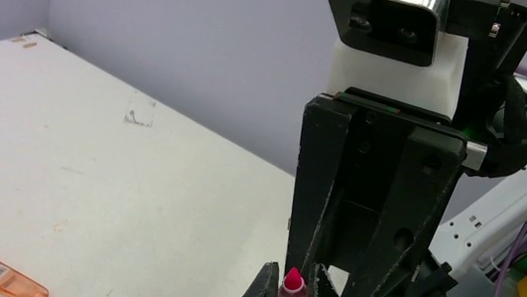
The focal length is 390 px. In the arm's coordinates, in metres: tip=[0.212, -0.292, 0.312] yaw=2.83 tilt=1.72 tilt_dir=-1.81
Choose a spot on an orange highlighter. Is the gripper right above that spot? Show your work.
Orange highlighter: at (20, 288)
Where the gripper would land: below the picture
Offset right in the picture: about -0.180 m
Offset up in the picture: about 0.147 m
Picture right, in the arm's axes = (cos(yaw), sin(yaw)) = (cos(2.83), sin(2.83)) = (-0.952, 0.307)
Picture up, in the arm's axes = (-sin(yaw), cos(yaw)) = (-0.307, -0.952)
Move = offset right * picture right + offset up * picture up = -0.180 * (-0.952, 0.307) + 0.147 * (-0.307, -0.952) = (0.126, -0.195) m
Target = tip + move = (0.212, -0.292) + (0.126, -0.195) = (0.338, -0.487) m
Length of the move = sqrt(0.126^2 + (-0.195)^2) = 0.232 m
Lined up (within 0.02 m)? 0.232 >= 0.02, so no
